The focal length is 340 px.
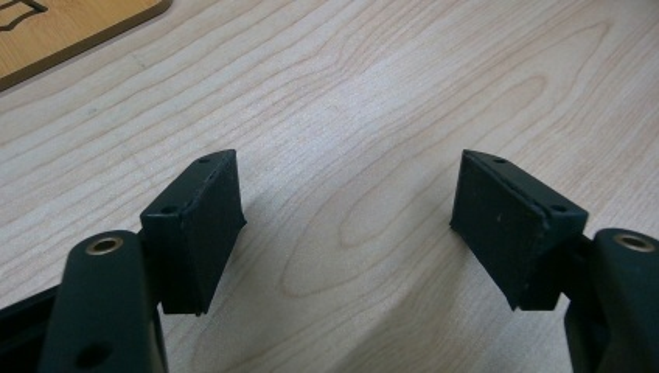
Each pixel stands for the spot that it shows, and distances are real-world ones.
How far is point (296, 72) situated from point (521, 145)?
8.6 cm

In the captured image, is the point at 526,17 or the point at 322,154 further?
the point at 526,17

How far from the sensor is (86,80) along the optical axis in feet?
0.412

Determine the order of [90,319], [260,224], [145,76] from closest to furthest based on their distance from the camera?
[90,319], [260,224], [145,76]

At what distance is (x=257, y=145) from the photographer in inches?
4.55

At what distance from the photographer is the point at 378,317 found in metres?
0.093

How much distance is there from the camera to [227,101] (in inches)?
4.83

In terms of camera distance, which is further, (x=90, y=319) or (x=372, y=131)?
(x=372, y=131)

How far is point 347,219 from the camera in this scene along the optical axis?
10.5cm

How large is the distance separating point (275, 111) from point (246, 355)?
0.259ft

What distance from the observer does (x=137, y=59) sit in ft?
0.429

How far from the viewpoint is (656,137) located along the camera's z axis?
0.392 feet

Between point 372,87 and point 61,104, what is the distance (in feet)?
0.373

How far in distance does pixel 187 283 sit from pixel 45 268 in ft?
0.196

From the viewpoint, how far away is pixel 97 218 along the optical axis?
0.338 feet

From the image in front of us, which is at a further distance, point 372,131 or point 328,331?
point 372,131

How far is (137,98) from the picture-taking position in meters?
0.122

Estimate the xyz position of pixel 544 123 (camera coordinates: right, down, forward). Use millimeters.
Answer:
(79, -23, 121)

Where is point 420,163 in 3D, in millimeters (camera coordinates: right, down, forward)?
(31, -7, 114)

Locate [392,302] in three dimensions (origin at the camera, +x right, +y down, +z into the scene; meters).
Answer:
(0.018, 0.033, 0.095)

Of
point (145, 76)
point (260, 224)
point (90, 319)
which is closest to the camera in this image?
point (90, 319)

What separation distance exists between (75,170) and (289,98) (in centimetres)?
7.5

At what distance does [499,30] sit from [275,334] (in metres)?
0.147
